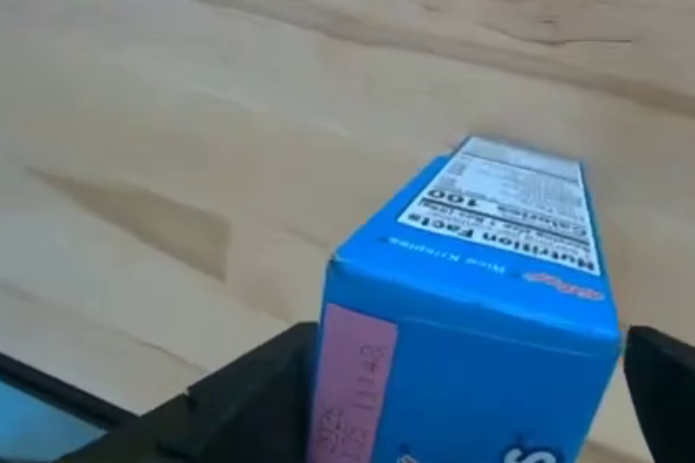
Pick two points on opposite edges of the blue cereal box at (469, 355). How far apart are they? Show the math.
Actual size ≈ 4.3 cm
Endpoints: (322, 338), (610, 373)
Size in the image = √((610 - 322)² + (373 - 338)²) = 290 px
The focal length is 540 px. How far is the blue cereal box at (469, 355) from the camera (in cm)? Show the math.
Distance = focal length · actual size / size in the image = 540 · 4.3 / 290 = 8.0 cm
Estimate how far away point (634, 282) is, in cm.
19.0
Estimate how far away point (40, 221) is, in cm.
27.7
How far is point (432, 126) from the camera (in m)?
0.195
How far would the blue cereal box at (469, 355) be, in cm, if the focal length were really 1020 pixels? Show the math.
Distance = focal length · actual size / size in the image = 1020 · 4.3 / 290 = 15.1 cm
